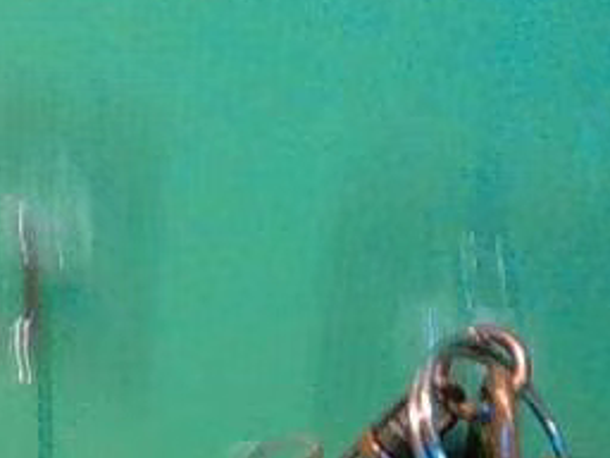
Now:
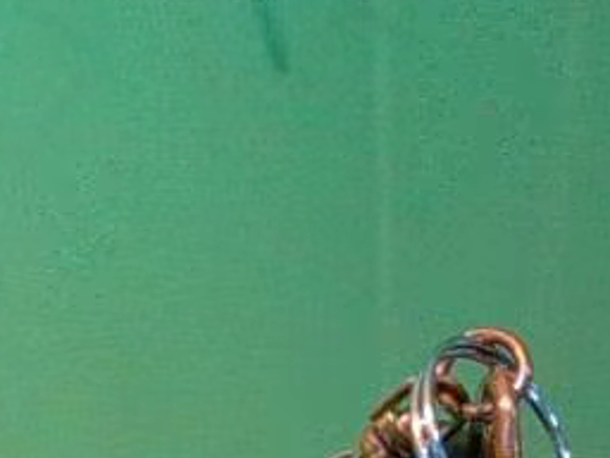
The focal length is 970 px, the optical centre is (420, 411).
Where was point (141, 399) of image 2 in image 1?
out of view
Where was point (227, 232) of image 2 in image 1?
out of view
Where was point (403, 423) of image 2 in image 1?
moved
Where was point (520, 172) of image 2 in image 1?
out of view
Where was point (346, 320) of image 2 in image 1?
out of view
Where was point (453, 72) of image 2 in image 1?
out of view
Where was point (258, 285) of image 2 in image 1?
out of view
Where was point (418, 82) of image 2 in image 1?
out of view
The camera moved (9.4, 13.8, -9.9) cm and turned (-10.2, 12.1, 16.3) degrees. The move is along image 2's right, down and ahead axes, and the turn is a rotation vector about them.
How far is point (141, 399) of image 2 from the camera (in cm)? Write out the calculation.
In image 1: out of view, so can't triangulate
Depth by eye ≈ 32.9 cm
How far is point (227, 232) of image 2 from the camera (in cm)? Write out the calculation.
In image 1: out of view, so can't triangulate
Depth by eye ≈ 29.3 cm
